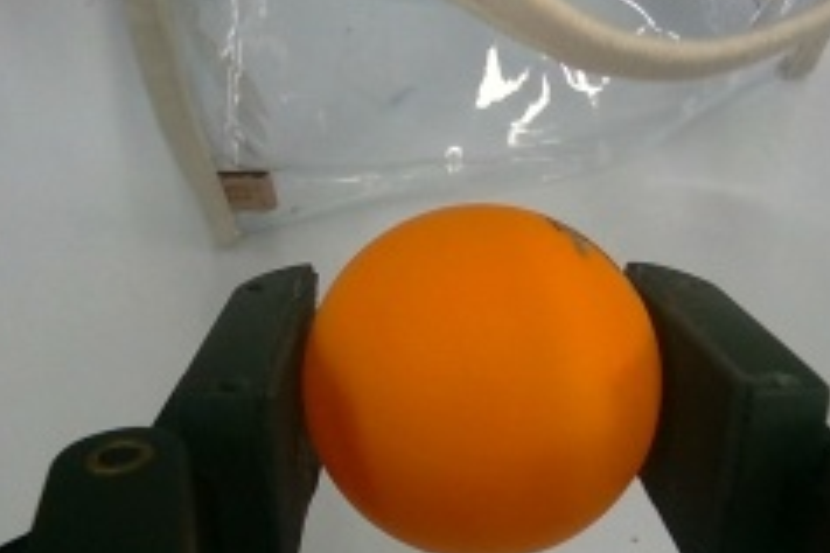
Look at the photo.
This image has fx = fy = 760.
Prompt: Does the orange ball measure less than 10 centimeters from side to side?
Response: yes

Prompt: Please tell me the depth of the bag as seen from the camera. Answer in a sentence.
Response: I'd say 31.5 centimeters.

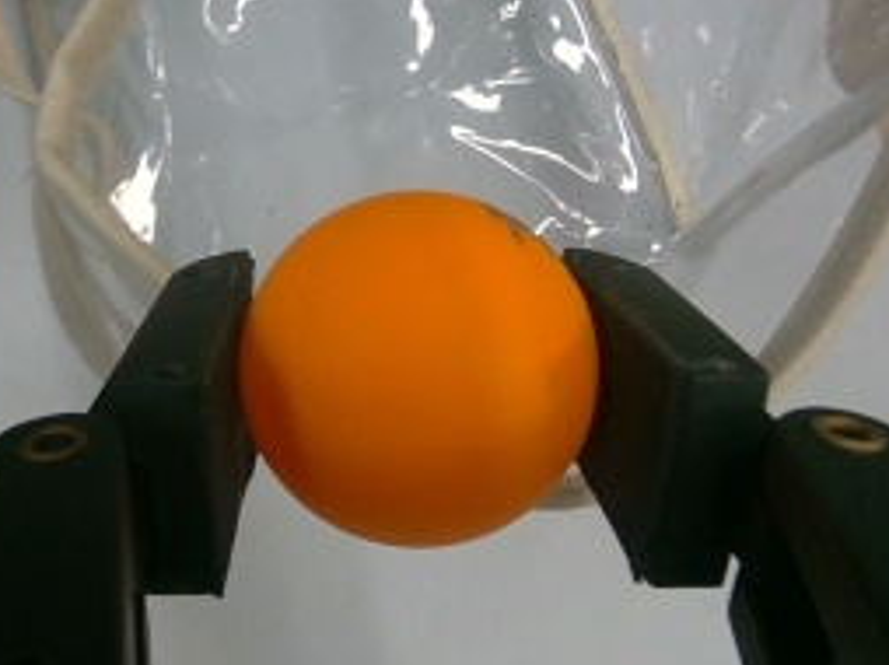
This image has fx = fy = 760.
Prompt: Please tell me the depth of the orange ball as seen from the camera. Answer in a sentence.
Response: I'd say 8.4 centimeters.

